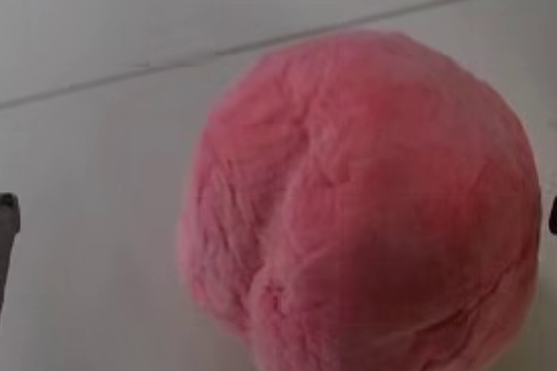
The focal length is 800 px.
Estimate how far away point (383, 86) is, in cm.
11.0
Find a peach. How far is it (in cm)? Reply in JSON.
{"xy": [359, 224], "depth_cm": 10.4}
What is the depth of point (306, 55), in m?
0.118
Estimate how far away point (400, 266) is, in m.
0.103
